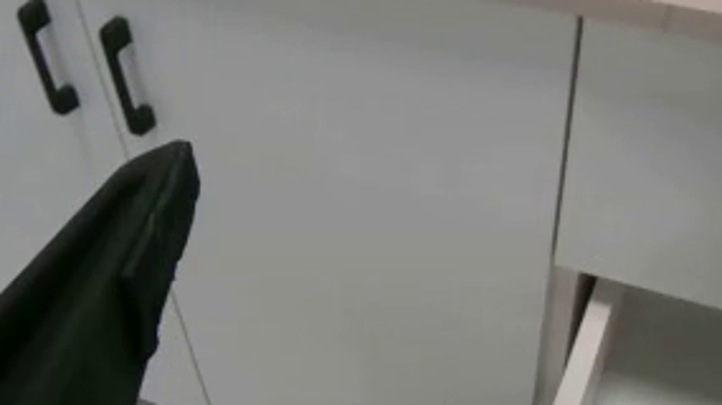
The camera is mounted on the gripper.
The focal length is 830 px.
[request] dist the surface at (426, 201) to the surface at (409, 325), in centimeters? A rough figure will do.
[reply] ~15 centimeters
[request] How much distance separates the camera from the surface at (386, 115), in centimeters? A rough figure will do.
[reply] ~58 centimeters
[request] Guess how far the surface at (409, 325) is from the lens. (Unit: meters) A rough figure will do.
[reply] ~0.72 meters
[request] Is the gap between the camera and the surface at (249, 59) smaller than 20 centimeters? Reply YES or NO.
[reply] NO
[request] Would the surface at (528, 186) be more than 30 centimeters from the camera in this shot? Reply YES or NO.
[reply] YES
